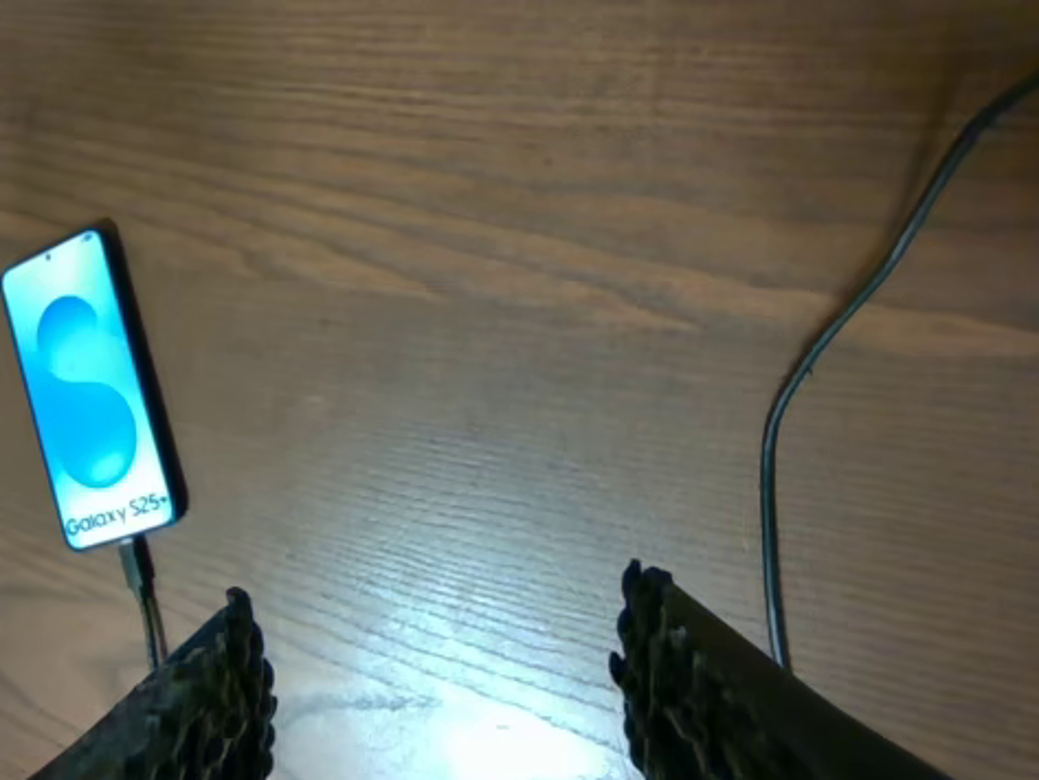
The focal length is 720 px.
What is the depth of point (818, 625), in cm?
27.2
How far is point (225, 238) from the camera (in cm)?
35.0
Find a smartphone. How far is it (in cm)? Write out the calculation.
Pixel: (66, 288)
Endpoints: (55, 247), (129, 534)
Apparent span = sqrt((129 - 55)**2 + (534 - 247)**2) = 296 px
Real span ~ 15.4 cm
Depth = focal length * real span / apparent span = 720 * 15.4 / 296 = 37.5 cm
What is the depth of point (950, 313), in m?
0.26
